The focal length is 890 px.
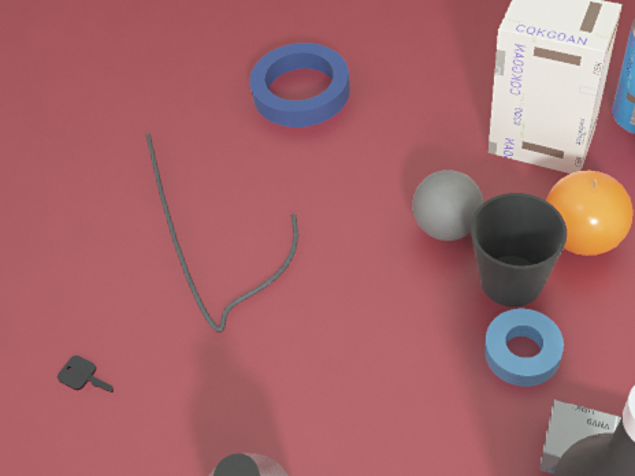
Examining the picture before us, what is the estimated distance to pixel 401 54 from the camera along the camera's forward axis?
39.84 inches

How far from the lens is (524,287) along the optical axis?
2.503ft

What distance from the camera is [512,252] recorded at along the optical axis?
32.44 inches

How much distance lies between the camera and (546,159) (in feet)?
2.891

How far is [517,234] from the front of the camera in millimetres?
807

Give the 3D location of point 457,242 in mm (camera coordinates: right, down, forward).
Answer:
(135, 4, 847)

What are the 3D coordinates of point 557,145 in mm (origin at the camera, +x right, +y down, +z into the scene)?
(236, -91, 860)

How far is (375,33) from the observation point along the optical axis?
1.037 meters

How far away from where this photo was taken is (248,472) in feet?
1.930

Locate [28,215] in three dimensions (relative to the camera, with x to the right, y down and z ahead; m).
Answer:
(-0.298, -0.024, 0.919)

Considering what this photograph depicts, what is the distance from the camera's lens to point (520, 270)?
73.1 cm

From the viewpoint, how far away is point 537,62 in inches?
31.04
